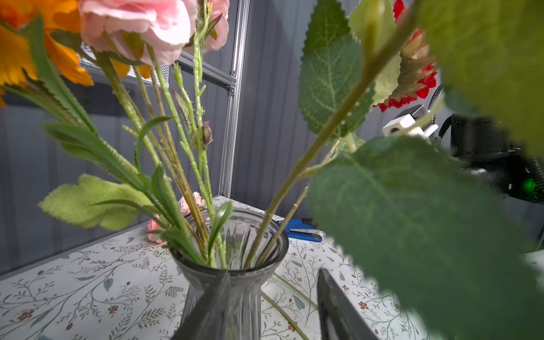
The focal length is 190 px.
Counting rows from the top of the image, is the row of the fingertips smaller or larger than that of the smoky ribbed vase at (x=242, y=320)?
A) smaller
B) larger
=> A
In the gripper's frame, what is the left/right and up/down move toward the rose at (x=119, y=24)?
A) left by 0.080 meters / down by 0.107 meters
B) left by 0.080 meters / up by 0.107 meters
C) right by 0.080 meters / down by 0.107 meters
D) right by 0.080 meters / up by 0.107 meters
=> B
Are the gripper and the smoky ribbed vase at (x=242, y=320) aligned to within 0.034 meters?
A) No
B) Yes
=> A
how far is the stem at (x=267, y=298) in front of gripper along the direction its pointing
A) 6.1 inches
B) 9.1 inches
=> A
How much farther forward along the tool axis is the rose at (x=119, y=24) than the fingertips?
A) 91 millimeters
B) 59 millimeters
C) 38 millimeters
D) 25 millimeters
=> B
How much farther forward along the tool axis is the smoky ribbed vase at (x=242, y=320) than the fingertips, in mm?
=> 19 millimeters.
